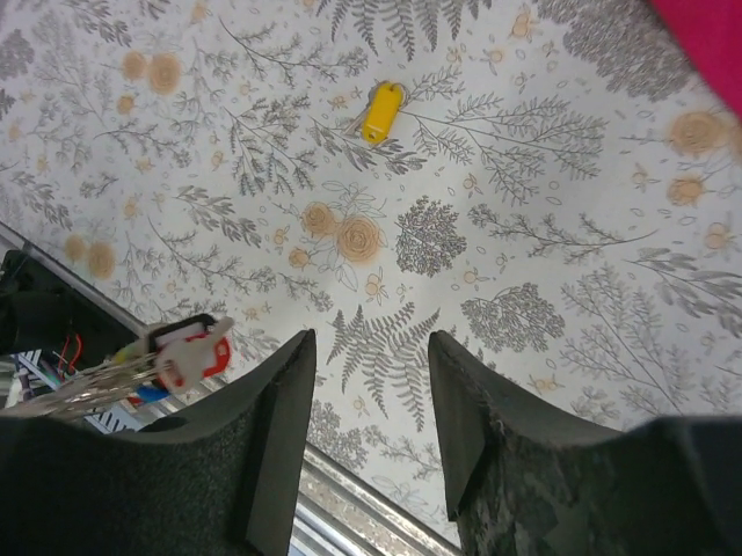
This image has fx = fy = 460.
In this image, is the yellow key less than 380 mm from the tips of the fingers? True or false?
true
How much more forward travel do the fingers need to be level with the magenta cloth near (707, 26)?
About 227 mm.
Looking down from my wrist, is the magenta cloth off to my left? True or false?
false
